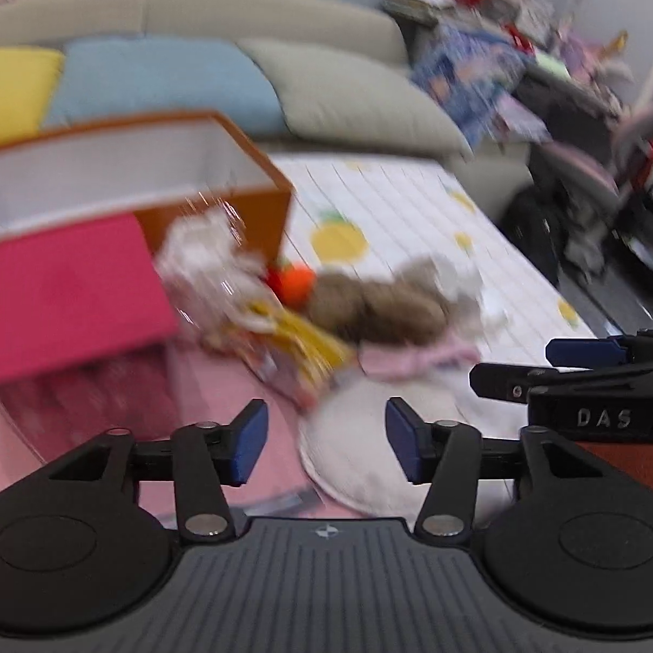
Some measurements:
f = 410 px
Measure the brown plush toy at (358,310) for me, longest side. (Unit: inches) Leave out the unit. 4.9
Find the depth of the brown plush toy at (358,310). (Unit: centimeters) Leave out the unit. 33.7
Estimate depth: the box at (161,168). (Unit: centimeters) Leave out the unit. 45.5
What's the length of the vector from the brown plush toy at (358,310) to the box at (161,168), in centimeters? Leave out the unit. 31.8
